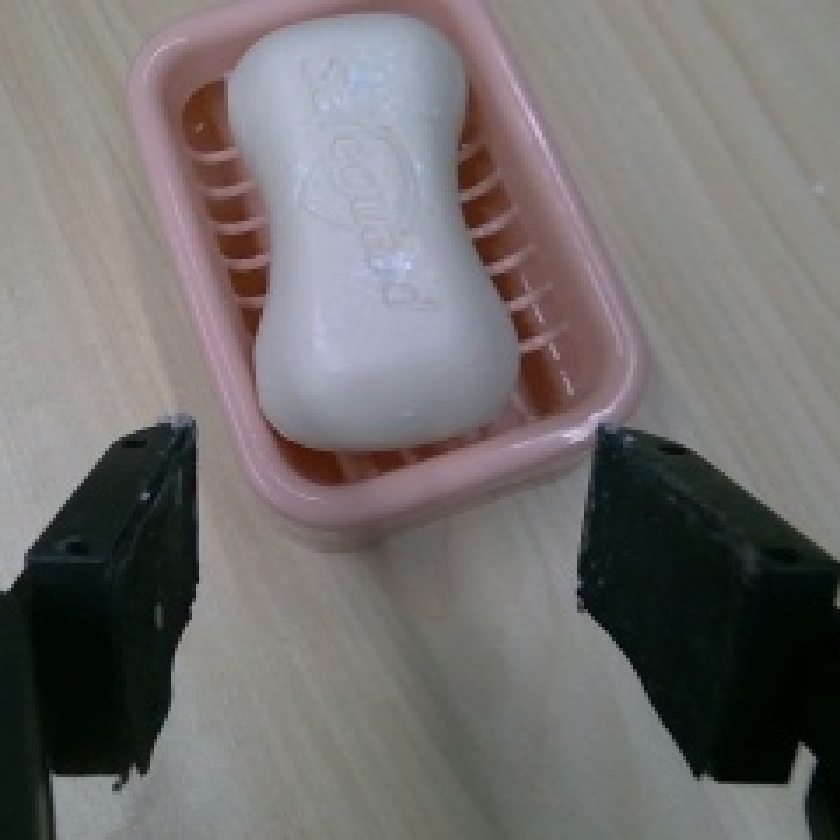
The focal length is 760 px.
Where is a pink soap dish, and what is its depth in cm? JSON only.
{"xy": [351, 498], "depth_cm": 14.7}
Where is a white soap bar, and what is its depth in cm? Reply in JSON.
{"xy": [386, 355], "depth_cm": 13.6}
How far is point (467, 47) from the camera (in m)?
0.170
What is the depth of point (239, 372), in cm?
15.3
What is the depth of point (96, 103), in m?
0.205
